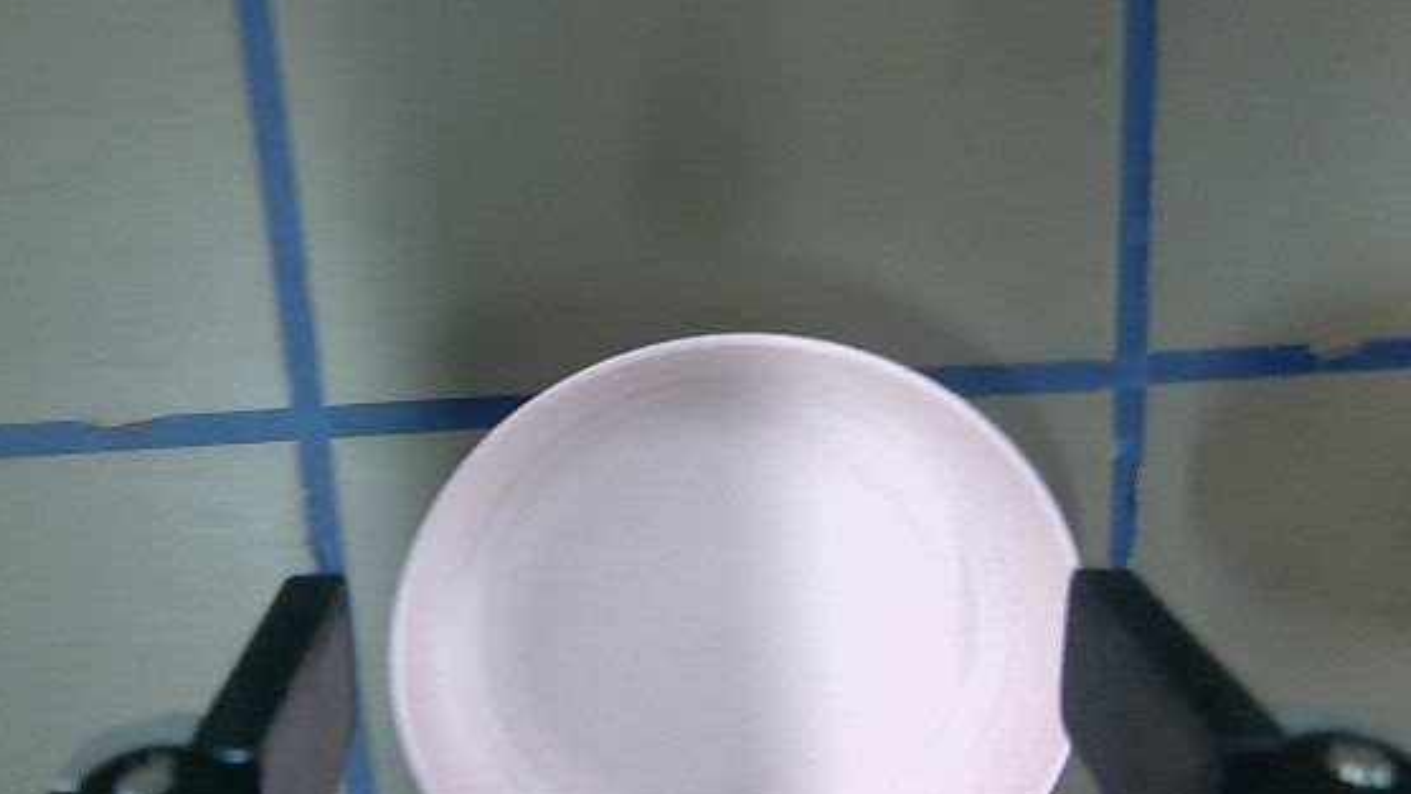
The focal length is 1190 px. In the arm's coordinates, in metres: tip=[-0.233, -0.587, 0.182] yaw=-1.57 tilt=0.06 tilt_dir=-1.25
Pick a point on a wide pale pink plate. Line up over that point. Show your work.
Wide pale pink plate: pixel (727, 645)
Going straight down, the gripper lands at: (639, 350)
Offset right in the image: about 0.027 m
Offset up in the image: about -0.098 m
Image right, in the arm's axes = (cos(yaw), sin(yaw)) = (cos(-1.57), sin(-1.57)) = (0.001, -1.000)
Image up, in the arm's axes = (-sin(yaw), cos(yaw)) = (1.000, 0.001)
Move = offset right * image right + offset up * image up = 0.027 * (0.001, -1.000) + (-0.098) * (1.000, 0.001) = (-0.098, -0.027) m
New position = tip + move = (-0.233, -0.587) + (-0.098, -0.027) = (-0.331, -0.614) m
Length of the move = sqrt((-0.098)^2 + (-0.027)^2) = 0.102 m
Lined up to begin with (within 0.02 m)? 0.102 >= 0.02, so no
